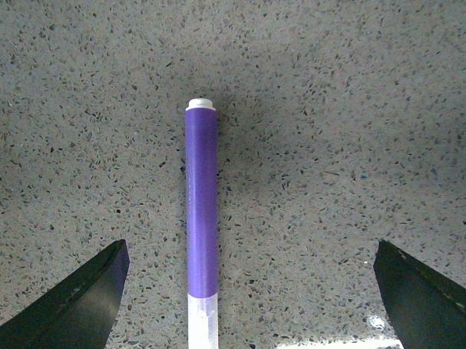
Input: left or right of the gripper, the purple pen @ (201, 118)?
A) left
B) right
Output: A)
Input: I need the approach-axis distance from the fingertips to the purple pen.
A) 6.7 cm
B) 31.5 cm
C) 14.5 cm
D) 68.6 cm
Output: A)
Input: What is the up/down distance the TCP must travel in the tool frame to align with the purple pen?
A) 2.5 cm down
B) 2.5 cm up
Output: B)
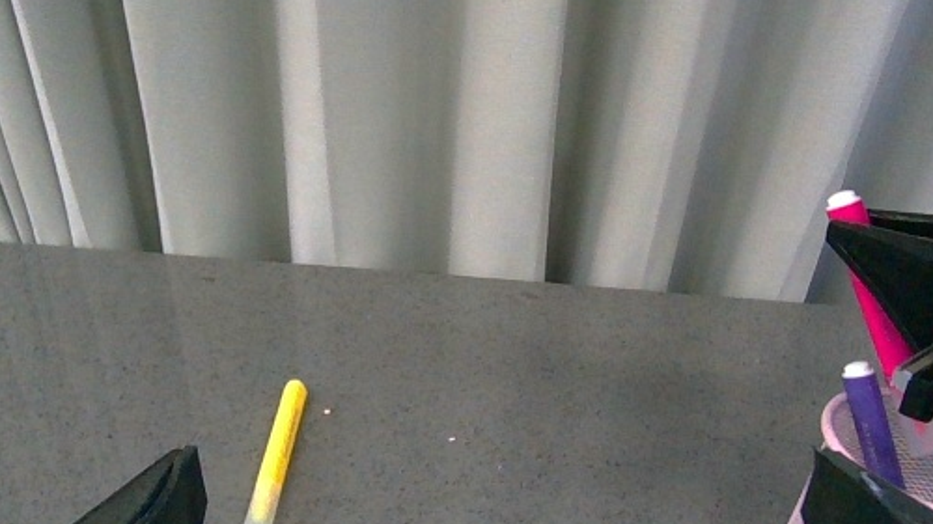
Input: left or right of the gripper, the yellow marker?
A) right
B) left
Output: B)
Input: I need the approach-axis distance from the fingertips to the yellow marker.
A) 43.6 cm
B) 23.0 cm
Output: B)
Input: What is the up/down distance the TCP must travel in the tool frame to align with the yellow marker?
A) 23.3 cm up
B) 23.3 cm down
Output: B)
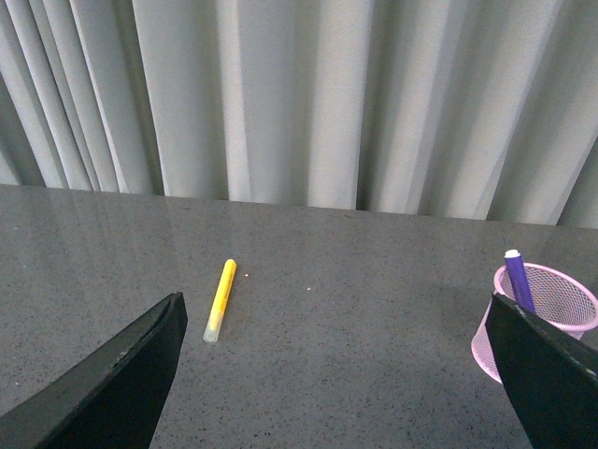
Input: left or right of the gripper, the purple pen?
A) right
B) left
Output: A)
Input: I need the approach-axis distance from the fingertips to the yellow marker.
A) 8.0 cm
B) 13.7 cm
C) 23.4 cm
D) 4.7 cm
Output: C)
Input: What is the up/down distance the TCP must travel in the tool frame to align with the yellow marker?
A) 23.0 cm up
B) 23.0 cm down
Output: B)
